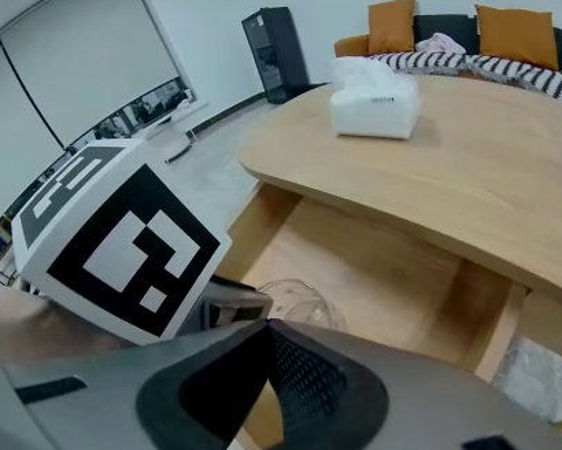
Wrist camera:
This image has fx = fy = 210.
<question>For this image, determine the depth of pixel x=369, y=44. Tell me briefly.</question>
<answer>Pixel x=369, y=44 sits about 121.9 centimeters away.</answer>
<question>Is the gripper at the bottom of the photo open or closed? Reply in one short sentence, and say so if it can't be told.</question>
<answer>The gripper's fingertips appear to be touching, so it looks closed.</answer>
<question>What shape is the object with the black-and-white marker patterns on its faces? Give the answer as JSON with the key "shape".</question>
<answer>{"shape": "cube"}</answer>
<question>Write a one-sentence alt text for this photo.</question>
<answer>A gripper-mounted camera looks over a pale wooden table with a pulled-out drawer, with a marker-covered cube at the left and a sofa in the background.</answer>
